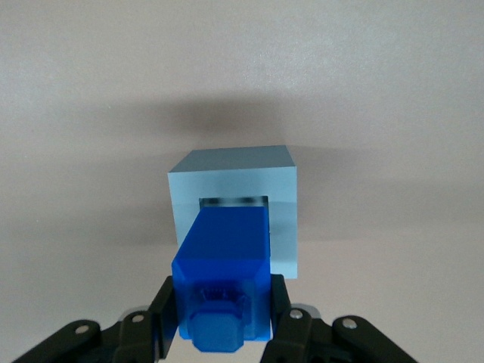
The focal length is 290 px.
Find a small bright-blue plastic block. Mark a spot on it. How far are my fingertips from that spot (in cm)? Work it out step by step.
Where the fingertips would meet: at (227, 282), depth ≈ 15.5 cm
Small bright-blue plastic block: at (221, 266), depth ≈ 13.3 cm
Forward = object depth − fingertip depth = 13.3 − 15.5 = -2.2 cm
Right of the fingertips ≈ -0.1 cm
Down from the fingertips ≈ -1.5 cm
Total distance = √(forward² + right² + down²) = √((-2.2)² + (-0.1)² + (-1.5)²) = 2.7 cm
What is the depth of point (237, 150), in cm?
26.7
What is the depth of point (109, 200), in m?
0.300
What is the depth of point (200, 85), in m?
0.263
